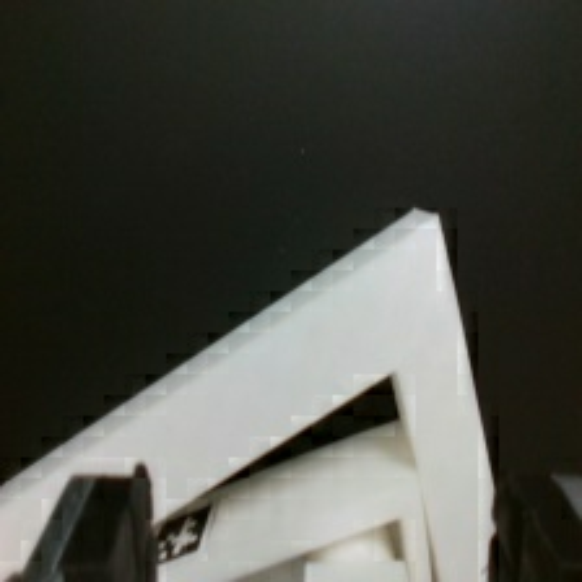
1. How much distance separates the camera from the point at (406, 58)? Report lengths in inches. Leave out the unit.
5.5
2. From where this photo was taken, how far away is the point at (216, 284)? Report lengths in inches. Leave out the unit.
5.9
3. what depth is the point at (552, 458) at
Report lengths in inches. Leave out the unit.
5.8
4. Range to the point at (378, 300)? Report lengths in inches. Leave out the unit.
4.6
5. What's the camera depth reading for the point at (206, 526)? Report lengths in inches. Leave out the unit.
5.3
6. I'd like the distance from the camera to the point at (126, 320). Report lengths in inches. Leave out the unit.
6.0
